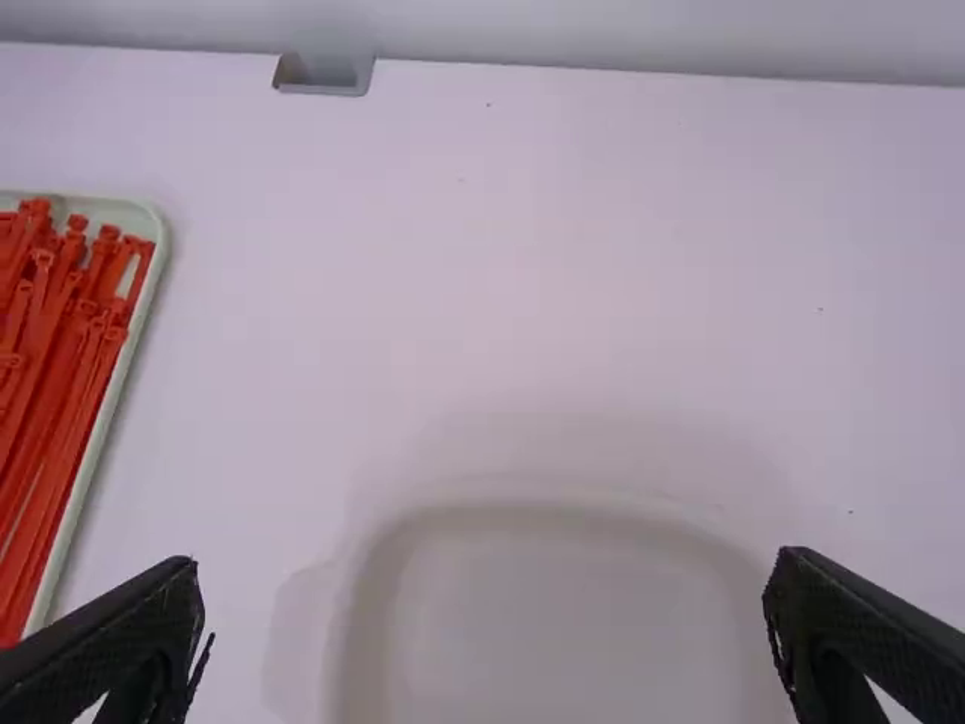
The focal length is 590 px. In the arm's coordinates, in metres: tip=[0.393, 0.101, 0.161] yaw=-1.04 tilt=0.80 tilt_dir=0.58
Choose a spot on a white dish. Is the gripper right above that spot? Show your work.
White dish: at (558, 605)
Where the gripper would land: (513, 582)
Gap right in the image ~ 0.021 m
Gap up in the image ~ -0.010 m
Image right, in the arm's axes = (cos(yaw), sin(yaw)) = (cos(-1.04), sin(-1.04)) = (0.506, -0.862)
Image up, in the arm's axes = (-sin(yaw), cos(yaw)) = (0.862, 0.506)
Move = gap right * image right + gap up * image up = 0.021 * (0.506, -0.862) + (-0.010) * (0.862, 0.506) = (0.002, -0.023) m
Goal = tip + move = (0.393, 0.101) + (0.002, -0.023) = (0.395, 0.078) m
Distance to move = sqrt(0.002**2 + (-0.023)**2) = 0.023 m
Lined up (within 0.02 m)? 0.023 >= 0.02, so no
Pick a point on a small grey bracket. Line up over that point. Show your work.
Small grey bracket: at (324, 73)
Where the gripper would land: (513, 582)
Gap right in the image ~ -0.118 m
Gap up in the image ~ 0.324 m
Image right, in the arm's axes = (cos(yaw), sin(yaw)) = (cos(-1.04), sin(-1.04)) = (0.506, -0.862)
Image up, in the arm's axes = (-sin(yaw), cos(yaw)) = (0.862, 0.506)
Move = gap right * image right + gap up * image up = -0.118 * (0.506, -0.862) + 0.324 * (0.862, 0.506) = (0.220, 0.266) m
Goal = tip + move = (0.393, 0.101) + (0.220, 0.266) = (0.613, 0.367) m
Distance to move = sqrt(0.220**2 + 0.266**2) = 0.345 m
Lined up to begin with (within 0.02 m)? 0.345 >= 0.02, so no
